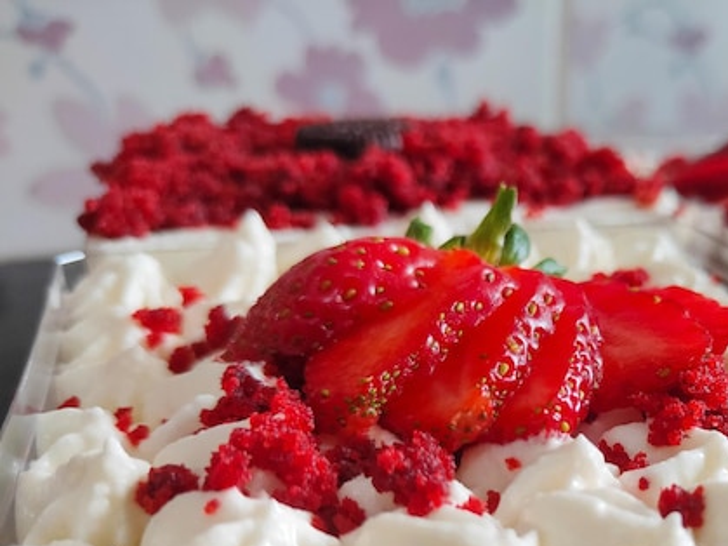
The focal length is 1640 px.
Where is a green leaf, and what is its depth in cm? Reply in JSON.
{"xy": [494, 225], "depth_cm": 23.2}
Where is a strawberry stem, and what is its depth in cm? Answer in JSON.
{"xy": [492, 235], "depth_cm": 23.3}
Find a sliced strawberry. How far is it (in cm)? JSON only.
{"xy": [330, 296], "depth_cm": 21.6}
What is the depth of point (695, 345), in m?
0.22
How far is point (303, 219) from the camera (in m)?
0.29
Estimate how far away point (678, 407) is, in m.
0.22
